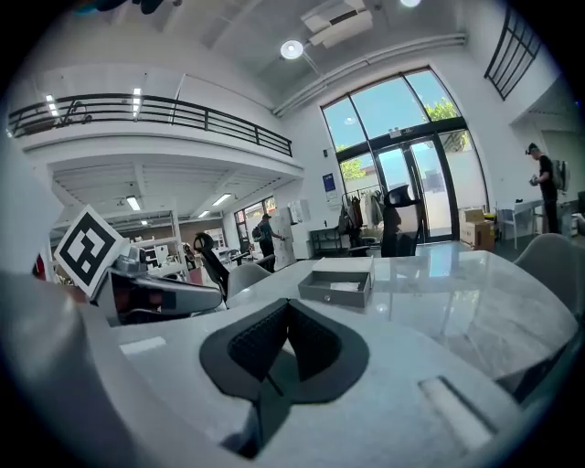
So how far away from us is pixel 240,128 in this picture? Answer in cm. 266 centimetres
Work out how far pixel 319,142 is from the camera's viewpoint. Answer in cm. 344 centimetres
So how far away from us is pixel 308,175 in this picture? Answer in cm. 380 centimetres
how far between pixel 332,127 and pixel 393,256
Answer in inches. 154 inches
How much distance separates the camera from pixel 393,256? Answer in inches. 43 inches
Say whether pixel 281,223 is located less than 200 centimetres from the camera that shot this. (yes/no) no
